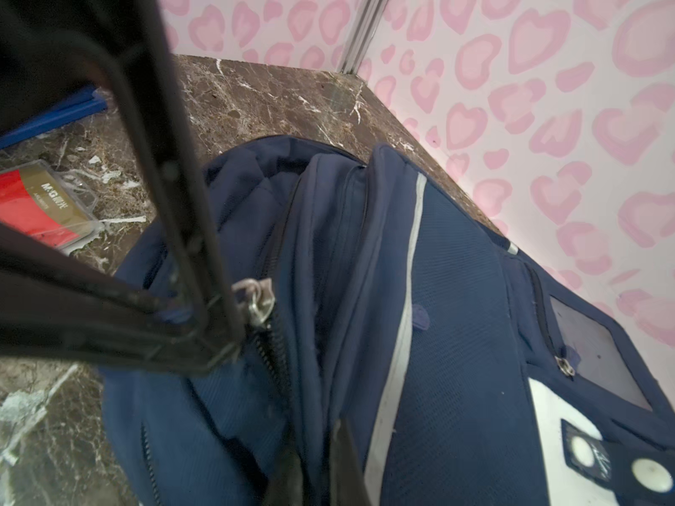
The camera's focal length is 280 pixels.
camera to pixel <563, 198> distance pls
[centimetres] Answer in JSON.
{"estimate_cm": 44.3}
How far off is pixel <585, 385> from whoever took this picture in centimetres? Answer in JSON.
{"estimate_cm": 24.8}
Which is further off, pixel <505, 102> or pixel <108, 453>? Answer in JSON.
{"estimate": "pixel <505, 102>"}
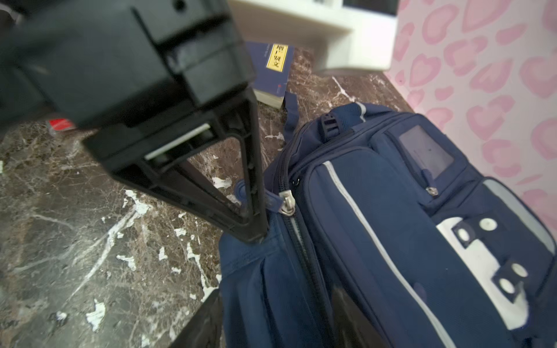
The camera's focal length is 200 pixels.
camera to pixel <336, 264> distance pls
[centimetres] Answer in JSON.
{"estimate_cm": 14.7}
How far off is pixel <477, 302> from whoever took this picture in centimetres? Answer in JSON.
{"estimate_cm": 18.8}
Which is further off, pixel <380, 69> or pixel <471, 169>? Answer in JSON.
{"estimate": "pixel <471, 169>"}
